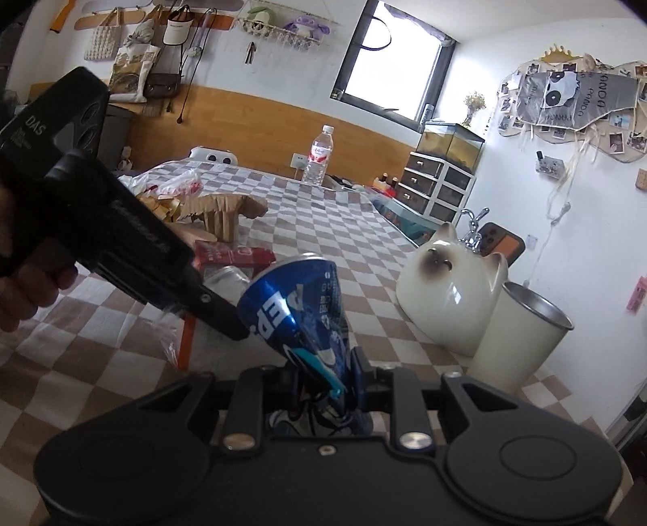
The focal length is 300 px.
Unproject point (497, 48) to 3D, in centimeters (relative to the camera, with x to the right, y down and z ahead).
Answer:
(89.8, -124.4, 105.8)

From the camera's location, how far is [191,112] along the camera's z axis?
51.86 inches

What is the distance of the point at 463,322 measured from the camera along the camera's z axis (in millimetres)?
291

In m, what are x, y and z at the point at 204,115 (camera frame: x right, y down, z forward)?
(-0.677, -0.887, 1.344)

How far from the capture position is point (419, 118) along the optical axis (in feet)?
5.386

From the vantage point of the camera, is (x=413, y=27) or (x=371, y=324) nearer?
(x=371, y=324)

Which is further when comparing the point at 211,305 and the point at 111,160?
the point at 111,160

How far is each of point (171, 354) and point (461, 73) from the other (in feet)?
6.487

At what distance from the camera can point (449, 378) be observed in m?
0.086

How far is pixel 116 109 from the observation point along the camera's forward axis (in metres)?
1.025

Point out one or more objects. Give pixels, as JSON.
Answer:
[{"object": "water bottle", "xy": [319, 155]}]

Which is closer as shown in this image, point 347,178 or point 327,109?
point 327,109

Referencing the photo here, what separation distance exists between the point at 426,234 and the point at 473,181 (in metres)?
0.349

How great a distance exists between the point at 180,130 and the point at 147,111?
0.785 feet

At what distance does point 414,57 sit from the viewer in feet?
4.810

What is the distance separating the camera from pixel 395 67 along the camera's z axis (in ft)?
4.868

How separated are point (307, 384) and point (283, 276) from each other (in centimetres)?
4.4

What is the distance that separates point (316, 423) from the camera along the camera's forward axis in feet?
0.351
